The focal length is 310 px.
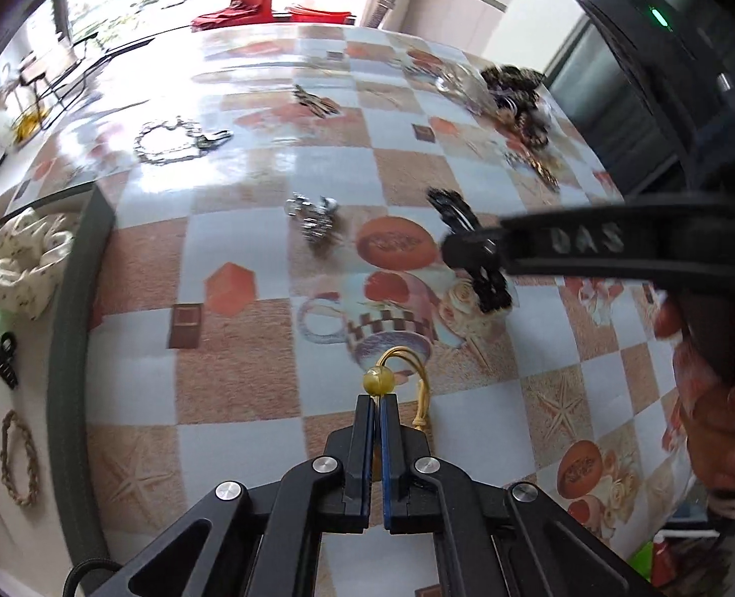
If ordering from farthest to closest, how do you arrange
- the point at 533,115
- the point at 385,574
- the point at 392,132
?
the point at 533,115 > the point at 392,132 > the point at 385,574

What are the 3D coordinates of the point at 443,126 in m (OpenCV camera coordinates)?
(0.073, -0.173, 0.270)

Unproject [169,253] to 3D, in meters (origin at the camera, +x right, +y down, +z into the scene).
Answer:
(-0.120, -0.029, 0.161)

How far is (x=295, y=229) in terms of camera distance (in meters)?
0.18

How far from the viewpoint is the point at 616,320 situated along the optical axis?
0.722 feet

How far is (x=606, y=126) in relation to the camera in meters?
0.41

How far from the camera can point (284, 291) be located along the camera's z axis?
167 millimetres

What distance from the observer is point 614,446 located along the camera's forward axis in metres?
0.17

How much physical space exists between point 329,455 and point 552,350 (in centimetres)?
17.9

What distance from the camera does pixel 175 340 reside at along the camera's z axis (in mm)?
142

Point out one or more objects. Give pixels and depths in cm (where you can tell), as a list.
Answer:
- grey-rimmed tray [73, 331]
- braided bracelet [19, 458]
- white scrunchie [27, 262]
- gold bead [378, 382]: 12.6 cm

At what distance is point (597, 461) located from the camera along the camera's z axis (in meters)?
0.16

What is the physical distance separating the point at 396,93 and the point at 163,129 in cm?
23.4

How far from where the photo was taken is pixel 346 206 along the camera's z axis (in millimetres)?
199

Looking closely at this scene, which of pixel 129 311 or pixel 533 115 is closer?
pixel 129 311

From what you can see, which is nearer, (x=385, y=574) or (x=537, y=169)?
(x=385, y=574)

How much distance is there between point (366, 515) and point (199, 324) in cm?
13.1

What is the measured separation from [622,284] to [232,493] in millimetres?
358
